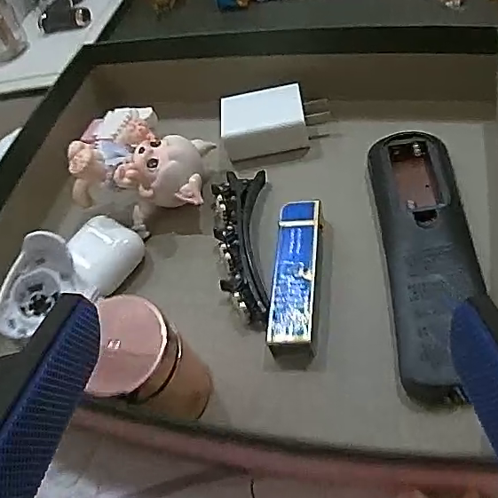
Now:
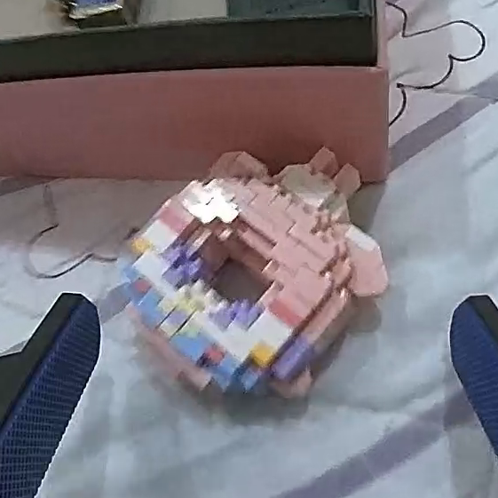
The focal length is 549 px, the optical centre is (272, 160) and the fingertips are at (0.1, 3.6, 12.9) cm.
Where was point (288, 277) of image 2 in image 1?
out of view
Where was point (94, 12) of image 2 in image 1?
[285, 341]
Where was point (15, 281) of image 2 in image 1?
out of view
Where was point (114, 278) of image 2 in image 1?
out of view
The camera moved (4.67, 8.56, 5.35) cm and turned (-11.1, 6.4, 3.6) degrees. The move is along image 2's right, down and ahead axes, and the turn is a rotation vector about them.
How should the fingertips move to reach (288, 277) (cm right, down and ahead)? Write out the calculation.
Match in image 1: out of view, so can't triangulate
Depth: about 11.7 cm
Right of the camera = (x - centre x) * depth / focal length = (288 - 272) * 11.7 / 549 = 0.3 cm
Down from the camera = (y - centre y) * depth / focal length = (277 - 160) * 11.7 / 549 = 2.5 cm
From the fingertips = (right, down, depth) - fingertips = (0.3, 2.5, 11.7) - (0.1, 3.6, 12.9) = (0.2, -1.1, -1.2) cm
Would closing now pinch that exact spot? maybe
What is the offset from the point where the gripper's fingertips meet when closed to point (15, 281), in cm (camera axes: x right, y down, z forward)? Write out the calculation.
Match in image 1: out of view, so can't triangulate
Depth: about 15.0 cm
Right of the camera: about -7.8 cm
Down from the camera: about 3.7 cm
From the fingertips = (right, down, depth) - fingertips = (-7.8, 3.7, 15.0) - (0.1, 3.6, 12.9) = (-7.9, 0.1, 2.1) cm
Would closing now pinch that exact spot? no
